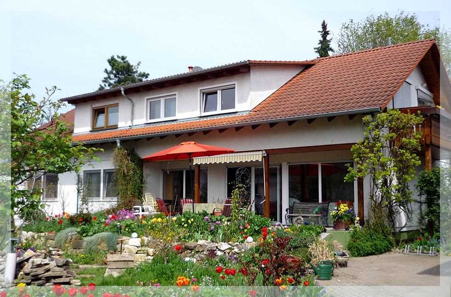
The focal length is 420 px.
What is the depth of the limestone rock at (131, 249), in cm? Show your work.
Endpoints: (124, 248), (137, 250)
Actual size ~ 31.3 cm
Size in pixels = sqrt((137 - 124)**2 + (250 - 248)**2) = 13 px
Distance = focal length * actual size / size in pixels = 420 * 31.3 / 13 = 1011.2 cm
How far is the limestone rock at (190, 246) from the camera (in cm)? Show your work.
Endpoints: (184, 246), (197, 245)
Actual size ~ 29.3 cm
Size in pixels = sqrt((197 - 184)**2 + (246 - 245)**2) = 13 px
Distance = focal length * actual size / size in pixels = 420 * 29.3 / 13 = 946.6 cm
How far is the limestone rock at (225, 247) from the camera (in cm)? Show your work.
Endpoints: (217, 245), (232, 247)
Actual size ~ 32.8 cm
Size in pixels = sqrt((232 - 217)**2 + (247 - 245)**2) = 15 px
Distance = focal length * actual size / size in pixels = 420 * 32.8 / 15 = 918.4 cm
